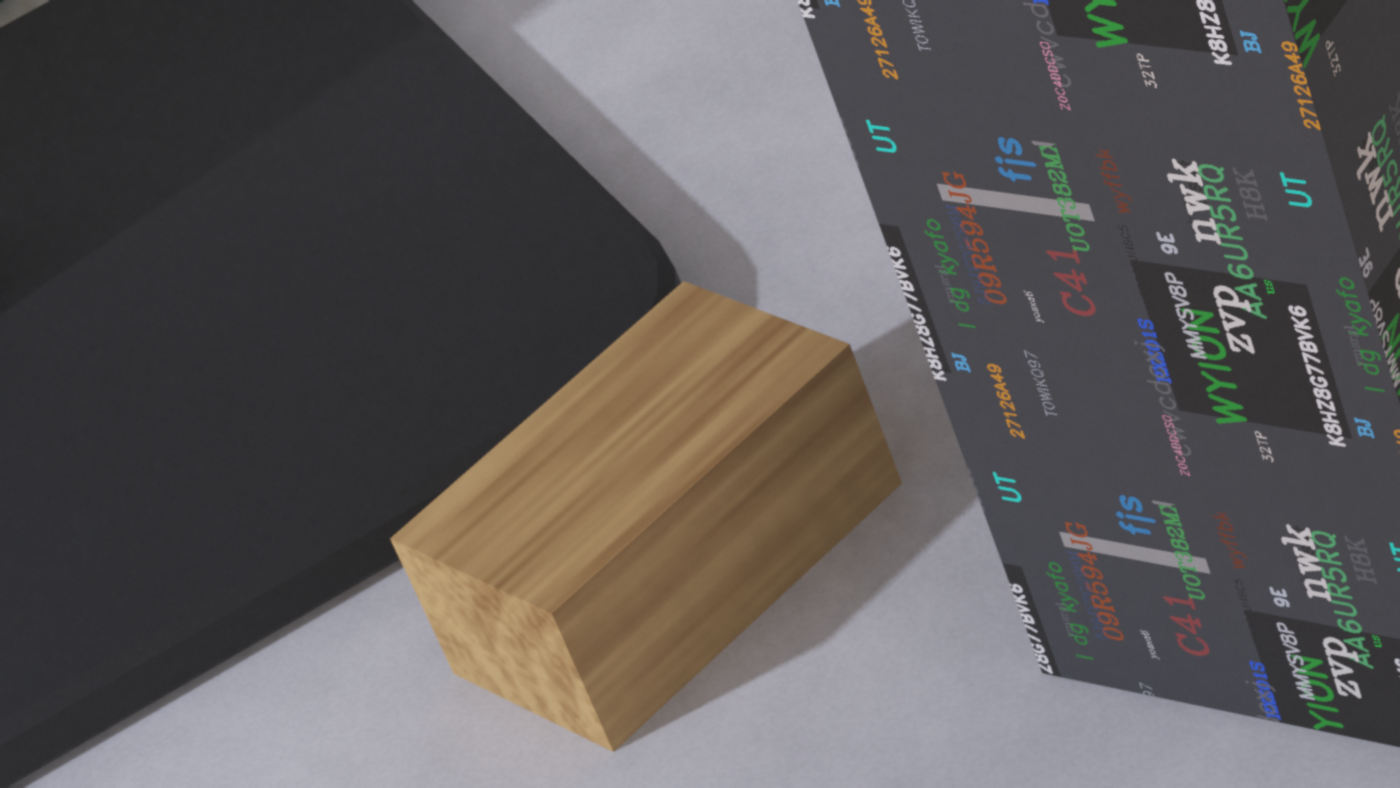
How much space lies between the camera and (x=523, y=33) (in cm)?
72.5

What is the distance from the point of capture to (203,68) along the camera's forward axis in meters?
0.727

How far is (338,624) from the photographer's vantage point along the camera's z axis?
0.625 meters

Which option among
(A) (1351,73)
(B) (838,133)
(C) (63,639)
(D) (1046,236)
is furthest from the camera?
(B) (838,133)

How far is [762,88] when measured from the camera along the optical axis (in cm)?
69.3

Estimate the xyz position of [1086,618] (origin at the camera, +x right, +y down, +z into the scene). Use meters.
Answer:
(0.046, 0.027, 0.560)

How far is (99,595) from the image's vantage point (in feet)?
2.066

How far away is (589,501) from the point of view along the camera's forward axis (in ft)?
1.930

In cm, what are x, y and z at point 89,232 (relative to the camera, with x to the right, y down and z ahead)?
(-9.2, -2.4, 70.1)

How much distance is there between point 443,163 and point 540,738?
12.1 cm

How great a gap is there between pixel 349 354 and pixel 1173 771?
0.155 metres

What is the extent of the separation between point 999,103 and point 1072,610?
8.1 cm

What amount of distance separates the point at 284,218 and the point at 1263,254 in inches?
8.85

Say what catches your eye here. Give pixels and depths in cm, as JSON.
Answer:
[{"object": "block", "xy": [648, 512], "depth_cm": 58.3}]

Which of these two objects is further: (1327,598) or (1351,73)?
(1327,598)

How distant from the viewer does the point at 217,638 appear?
2.041ft

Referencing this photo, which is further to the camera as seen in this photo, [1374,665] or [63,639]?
[63,639]

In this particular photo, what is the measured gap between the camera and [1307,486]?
0.521 metres
